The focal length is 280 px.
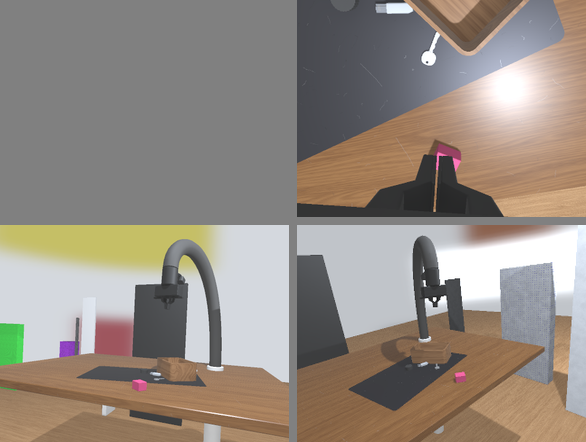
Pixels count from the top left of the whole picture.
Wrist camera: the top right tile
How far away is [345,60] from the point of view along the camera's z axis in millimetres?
426

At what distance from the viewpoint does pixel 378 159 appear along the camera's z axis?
0.49 meters

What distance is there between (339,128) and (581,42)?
0.40 m

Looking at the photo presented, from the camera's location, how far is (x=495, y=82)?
0.43m

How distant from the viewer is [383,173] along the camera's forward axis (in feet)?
1.65

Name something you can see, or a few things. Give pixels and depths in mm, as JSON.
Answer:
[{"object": "key", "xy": [430, 54], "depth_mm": 411}, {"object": "block", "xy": [447, 152], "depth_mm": 460}, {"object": "plug", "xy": [393, 8], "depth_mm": 380}]

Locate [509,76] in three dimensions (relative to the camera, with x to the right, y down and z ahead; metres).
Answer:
(0.102, -0.049, 0.421)

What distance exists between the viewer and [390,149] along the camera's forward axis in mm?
483

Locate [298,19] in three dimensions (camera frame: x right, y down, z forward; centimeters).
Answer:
(-20.9, -13.0, 40.5)

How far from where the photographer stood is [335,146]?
48.6 centimetres

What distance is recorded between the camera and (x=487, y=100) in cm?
43.9

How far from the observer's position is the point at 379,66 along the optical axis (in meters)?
0.43
